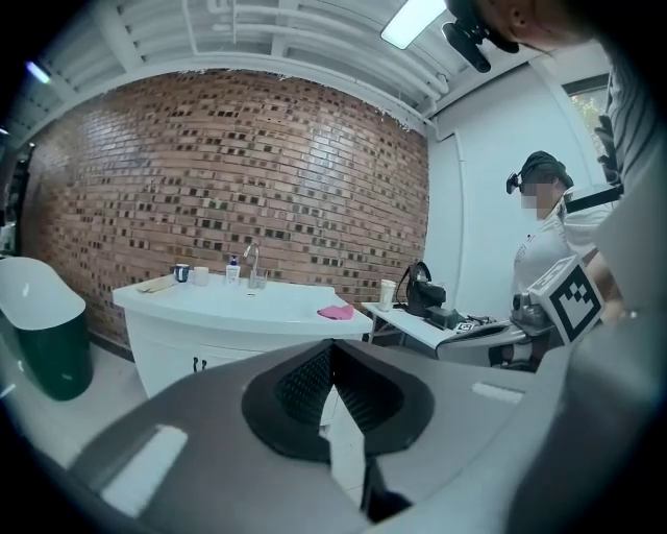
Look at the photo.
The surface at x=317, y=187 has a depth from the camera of 0.978 metres.
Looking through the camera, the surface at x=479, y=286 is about 0.878 metres away.
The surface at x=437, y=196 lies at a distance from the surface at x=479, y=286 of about 0.894 metres.
